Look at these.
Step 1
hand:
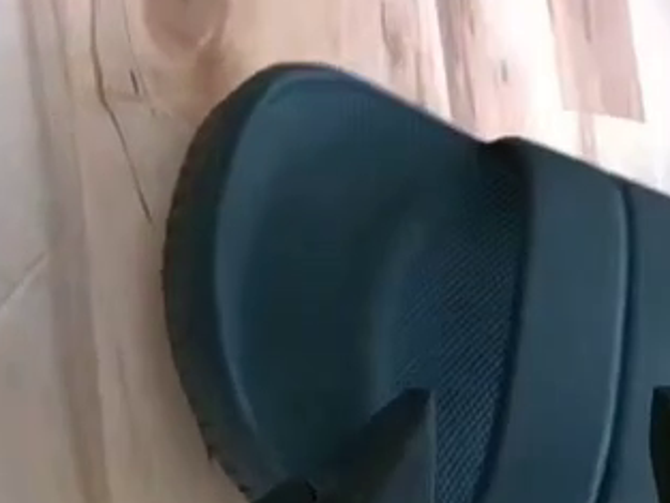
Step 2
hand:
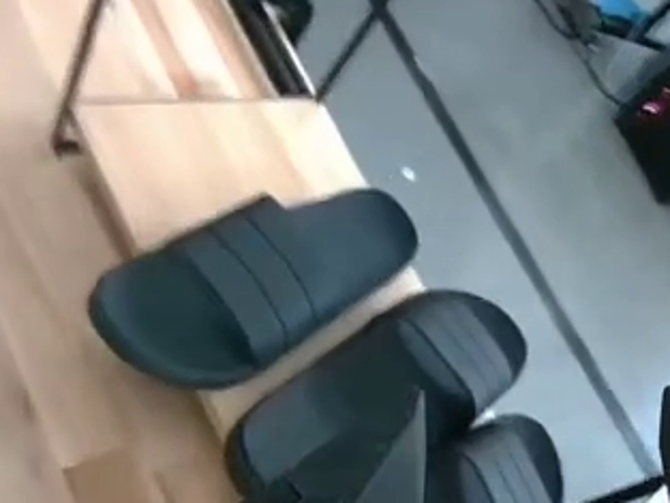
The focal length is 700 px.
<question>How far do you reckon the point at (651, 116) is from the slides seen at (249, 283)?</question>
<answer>I get 279.2 cm.</answer>
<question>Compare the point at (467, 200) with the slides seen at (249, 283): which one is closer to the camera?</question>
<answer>The slides seen at (249, 283) is nearer.</answer>
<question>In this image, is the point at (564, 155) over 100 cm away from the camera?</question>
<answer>yes</answer>
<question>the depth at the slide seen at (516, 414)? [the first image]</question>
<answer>Maybe 11.7 cm.</answer>
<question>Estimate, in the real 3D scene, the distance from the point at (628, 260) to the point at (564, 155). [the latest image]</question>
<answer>Best guess: 47.6 cm.</answer>
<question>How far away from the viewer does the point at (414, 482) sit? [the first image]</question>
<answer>Maybe 8.3 cm.</answer>
